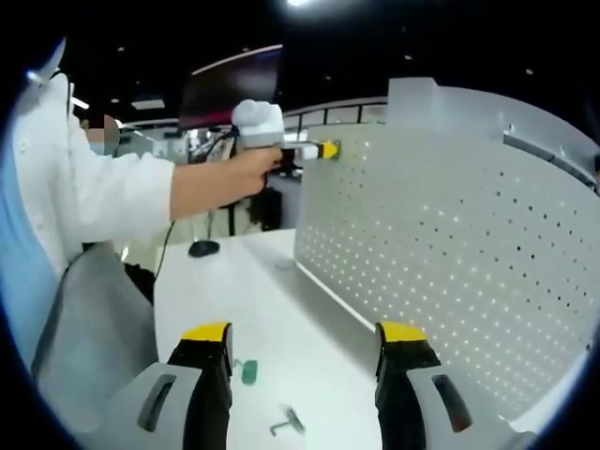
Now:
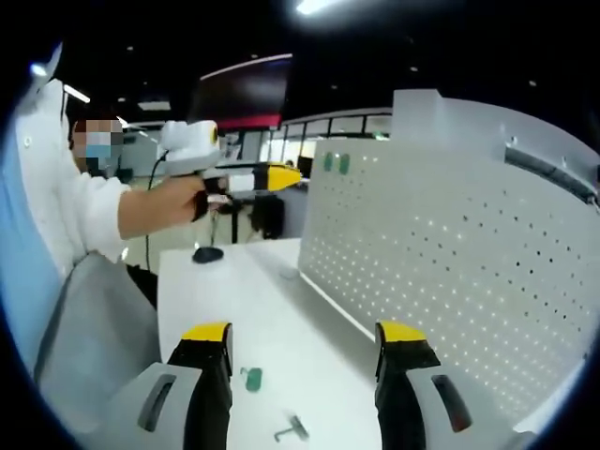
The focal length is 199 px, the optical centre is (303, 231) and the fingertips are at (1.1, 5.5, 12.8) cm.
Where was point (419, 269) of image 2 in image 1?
[415, 255]
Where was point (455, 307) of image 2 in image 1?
[453, 294]
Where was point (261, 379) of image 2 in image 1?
[256, 372]
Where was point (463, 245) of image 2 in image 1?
[460, 228]
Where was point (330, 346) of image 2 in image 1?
[327, 336]
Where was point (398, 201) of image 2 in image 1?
[393, 185]
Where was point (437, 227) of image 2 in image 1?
[433, 211]
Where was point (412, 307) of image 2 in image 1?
[409, 294]
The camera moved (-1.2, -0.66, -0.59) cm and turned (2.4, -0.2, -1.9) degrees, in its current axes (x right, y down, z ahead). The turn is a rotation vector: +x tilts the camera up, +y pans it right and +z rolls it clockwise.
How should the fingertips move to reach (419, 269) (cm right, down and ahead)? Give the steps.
Same point in image 1: (415, 255)
Lens distortion: too large to triangulate
Estimated depth ≈ 27.0 cm
Right of the camera ≈ 18.1 cm
Down from the camera ≈ 5.9 cm
From the fingertips = (right, down, depth) - fingertips = (18.1, 5.9, 27.0) - (1.1, 5.5, 12.8) = (17.0, 0.4, 14.2) cm
Between the fingers? no
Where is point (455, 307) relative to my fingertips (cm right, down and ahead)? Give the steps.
Same point in image 1: (453, 294)
Lens distortion: too large to triangulate
Estimated depth ≈ 21.4 cm
Right of the camera ≈ 22.3 cm
Down from the camera ≈ 11.2 cm
From the fingertips = (right, down, depth) - fingertips = (22.3, 11.2, 21.4) - (1.1, 5.5, 12.8) = (21.2, 5.7, 8.6) cm
Between the fingers? no
